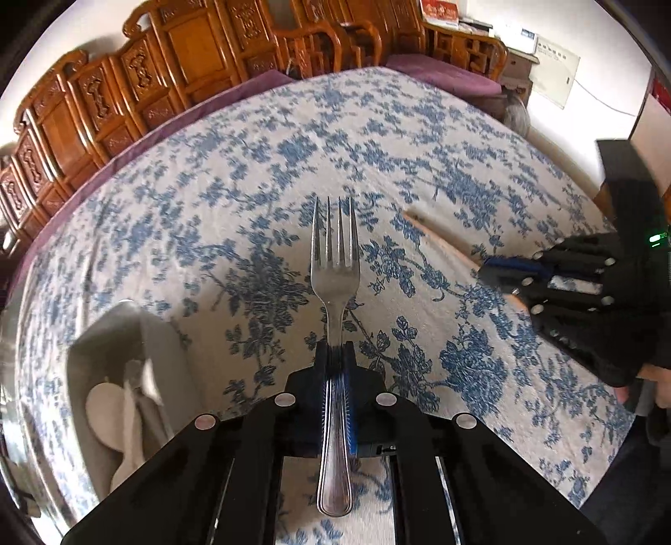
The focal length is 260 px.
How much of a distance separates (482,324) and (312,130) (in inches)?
12.52

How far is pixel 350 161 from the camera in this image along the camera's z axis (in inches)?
10.62

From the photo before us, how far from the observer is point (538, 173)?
254mm

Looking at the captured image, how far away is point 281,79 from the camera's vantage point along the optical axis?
724mm

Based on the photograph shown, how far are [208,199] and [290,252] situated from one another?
0.141 m

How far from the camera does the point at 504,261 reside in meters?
0.170

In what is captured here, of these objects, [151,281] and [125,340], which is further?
[151,281]

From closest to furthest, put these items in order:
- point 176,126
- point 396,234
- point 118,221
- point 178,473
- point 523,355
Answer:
point 178,473, point 523,355, point 396,234, point 118,221, point 176,126

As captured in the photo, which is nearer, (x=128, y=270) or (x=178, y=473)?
(x=178, y=473)

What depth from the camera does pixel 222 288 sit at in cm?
20.7

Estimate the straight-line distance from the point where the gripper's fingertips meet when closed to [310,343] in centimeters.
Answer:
5.3

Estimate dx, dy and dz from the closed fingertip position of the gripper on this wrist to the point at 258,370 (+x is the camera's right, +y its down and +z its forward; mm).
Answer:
(-55, 27, 42)

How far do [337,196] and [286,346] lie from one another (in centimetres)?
15.1

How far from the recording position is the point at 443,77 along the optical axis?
62.7cm

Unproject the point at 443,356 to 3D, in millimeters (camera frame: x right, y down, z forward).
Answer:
(77, 51, 166)

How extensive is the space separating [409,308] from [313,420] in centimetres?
13.0

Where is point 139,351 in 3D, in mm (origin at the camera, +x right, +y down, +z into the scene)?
(-175, 60, 177)

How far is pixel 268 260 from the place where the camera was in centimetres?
21.5

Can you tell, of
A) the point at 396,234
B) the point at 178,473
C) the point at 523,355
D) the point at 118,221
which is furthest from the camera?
the point at 118,221

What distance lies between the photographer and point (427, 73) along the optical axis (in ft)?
2.097

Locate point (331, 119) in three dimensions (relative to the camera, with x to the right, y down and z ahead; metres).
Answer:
(-0.005, -0.246, 0.326)

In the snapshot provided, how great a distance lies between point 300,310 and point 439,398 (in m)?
0.119

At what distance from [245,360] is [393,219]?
173 mm

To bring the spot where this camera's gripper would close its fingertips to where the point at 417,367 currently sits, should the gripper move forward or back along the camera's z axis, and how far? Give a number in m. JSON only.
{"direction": "forward", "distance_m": 0.034}

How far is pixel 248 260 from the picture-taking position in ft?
0.714

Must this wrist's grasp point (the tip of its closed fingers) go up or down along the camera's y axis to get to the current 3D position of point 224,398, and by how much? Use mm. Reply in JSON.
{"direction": "down", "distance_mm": 48}

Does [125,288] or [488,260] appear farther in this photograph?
[125,288]
